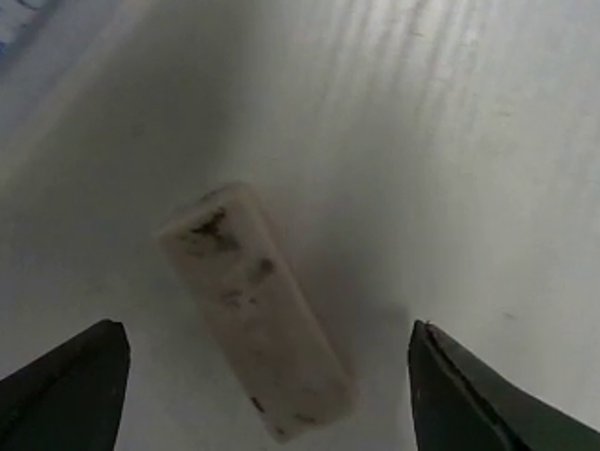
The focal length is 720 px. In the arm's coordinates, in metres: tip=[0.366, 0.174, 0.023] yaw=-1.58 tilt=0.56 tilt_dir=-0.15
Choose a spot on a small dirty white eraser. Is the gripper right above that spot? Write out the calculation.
Small dirty white eraser: at (256, 337)
Where the gripper would land: (266, 339)
Error right in the picture ≈ -0.002 m
Error up in the picture ≈ 0.002 m
Picture right, in the arm's axes = (cos(yaw), sin(yaw)) = (cos(-1.58), sin(-1.58)) = (-0.009, -1.000)
Picture up, in the arm's axes = (-sin(yaw), cos(yaw)) = (1.000, -0.009)
Move = error right · picture right + error up · picture up = -0.002 · (-0.009, -1.000) + 0.002 · (1.000, -0.009) = (0.002, 0.002) m
New position = tip + move = (0.366, 0.174) + (0.002, 0.002) = (0.368, 0.176) m
Distance to move = √(0.002² + 0.002²) = 0.003 m
Lined up (within 0.02 m)? 0.003 < 0.02, so yes
